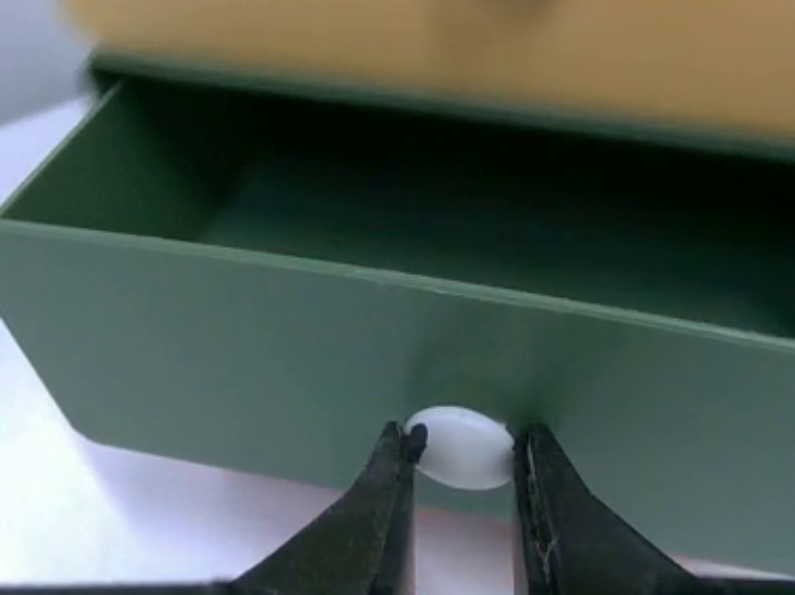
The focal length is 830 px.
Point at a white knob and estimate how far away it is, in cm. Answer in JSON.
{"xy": [460, 447], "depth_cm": 13.6}
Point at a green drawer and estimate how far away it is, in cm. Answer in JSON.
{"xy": [317, 334], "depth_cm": 13.5}
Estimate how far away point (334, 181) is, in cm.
23.3
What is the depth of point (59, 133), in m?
0.39
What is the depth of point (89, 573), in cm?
24.3
